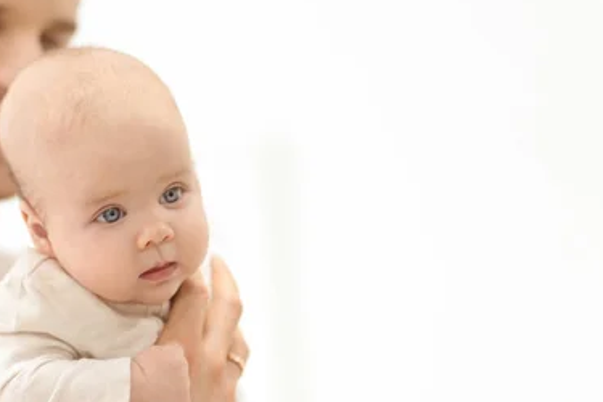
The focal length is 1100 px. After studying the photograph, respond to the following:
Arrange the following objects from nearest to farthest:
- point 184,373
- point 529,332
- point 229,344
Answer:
point 184,373 < point 229,344 < point 529,332

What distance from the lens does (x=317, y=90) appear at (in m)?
2.77

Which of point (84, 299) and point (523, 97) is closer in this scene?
point (84, 299)

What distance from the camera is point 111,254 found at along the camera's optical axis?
32.9 inches

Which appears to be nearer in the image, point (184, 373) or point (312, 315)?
point (184, 373)

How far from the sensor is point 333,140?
278 centimetres

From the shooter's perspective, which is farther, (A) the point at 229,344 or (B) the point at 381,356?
(B) the point at 381,356

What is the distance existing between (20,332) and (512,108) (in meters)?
2.02

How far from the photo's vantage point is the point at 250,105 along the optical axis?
2.73 meters

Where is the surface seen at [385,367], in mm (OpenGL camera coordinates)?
(202, -404, -2691)

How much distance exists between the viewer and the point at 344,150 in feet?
9.12

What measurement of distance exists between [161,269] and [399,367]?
188cm

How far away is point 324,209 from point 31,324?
195 centimetres

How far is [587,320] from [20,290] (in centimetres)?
193

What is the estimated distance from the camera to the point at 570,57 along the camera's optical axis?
8.83ft

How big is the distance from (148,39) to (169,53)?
0.20 feet

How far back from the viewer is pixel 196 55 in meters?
2.69

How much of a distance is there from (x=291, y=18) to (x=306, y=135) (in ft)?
0.97

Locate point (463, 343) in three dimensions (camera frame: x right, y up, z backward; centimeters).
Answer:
(39, -34, -267)

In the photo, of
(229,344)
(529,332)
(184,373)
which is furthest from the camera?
(529,332)

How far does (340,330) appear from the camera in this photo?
8.99 feet

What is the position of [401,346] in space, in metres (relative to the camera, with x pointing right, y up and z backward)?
(0.24, -0.35, -2.69)

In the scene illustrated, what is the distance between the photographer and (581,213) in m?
2.65
